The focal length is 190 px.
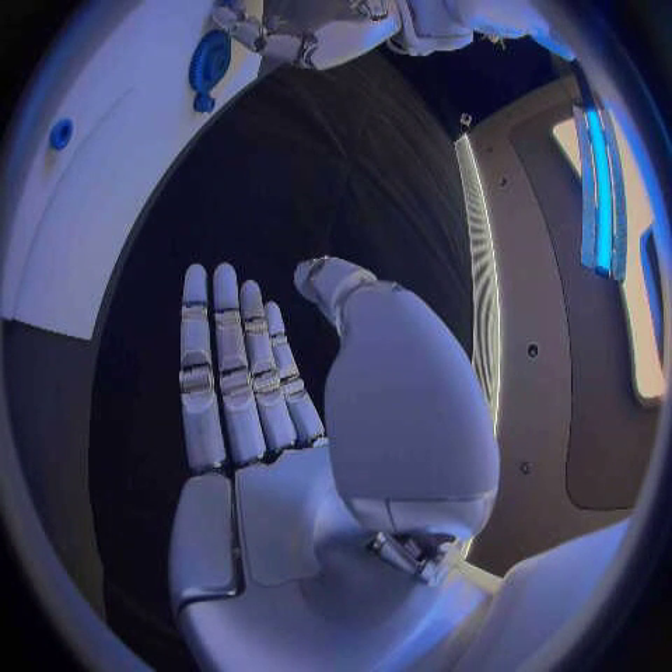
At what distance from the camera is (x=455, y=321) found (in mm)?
1139

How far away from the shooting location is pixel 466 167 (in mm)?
1442

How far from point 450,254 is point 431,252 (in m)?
0.29

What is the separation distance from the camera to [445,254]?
1.11 metres

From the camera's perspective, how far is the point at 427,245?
3.205 ft

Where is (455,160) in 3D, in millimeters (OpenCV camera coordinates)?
(1390, -1555, 1499)

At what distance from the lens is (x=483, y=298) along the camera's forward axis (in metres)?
1.27

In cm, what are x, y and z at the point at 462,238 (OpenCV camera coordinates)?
(113.6, -66.1, 132.6)

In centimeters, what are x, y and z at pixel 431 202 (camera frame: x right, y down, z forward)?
(67.7, -71.0, 105.1)

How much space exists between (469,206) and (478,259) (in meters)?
0.50

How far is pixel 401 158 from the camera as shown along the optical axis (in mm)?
890

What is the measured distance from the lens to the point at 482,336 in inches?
49.14

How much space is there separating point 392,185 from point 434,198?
0.51m

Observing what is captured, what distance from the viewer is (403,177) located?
0.89 metres

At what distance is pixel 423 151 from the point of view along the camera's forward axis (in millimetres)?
1070
